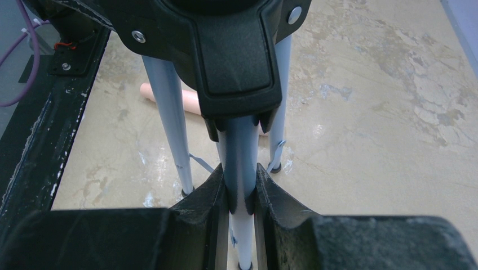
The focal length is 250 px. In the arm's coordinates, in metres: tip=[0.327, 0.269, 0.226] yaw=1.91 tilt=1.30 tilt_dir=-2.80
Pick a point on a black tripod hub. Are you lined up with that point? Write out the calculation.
Black tripod hub: pixel (237, 62)
Going straight down, the gripper lands at: (240, 181)
Offset right in the image ~ 0.000 m
Offset up in the image ~ 0.009 m
Image right, in the arm's axes = (cos(yaw), sin(yaw)) = (cos(1.91), sin(1.91)) = (-0.333, 0.943)
Image up, in the arm's axes = (-sin(yaw), cos(yaw)) = (-0.943, -0.333)
Move = offset right * image right + offset up * image up = 0.000 * (-0.333, 0.943) + 0.009 * (-0.943, -0.333) = (-0.008, -0.003) m
Target = tip + move = (0.327, 0.269) + (-0.008, -0.003) = (0.319, 0.266) m
Distance to move = sqrt((-0.008)**2 + (-0.003)**2) = 0.009 m
Lined up (within 0.02 m)? 0.009 < 0.02, so yes
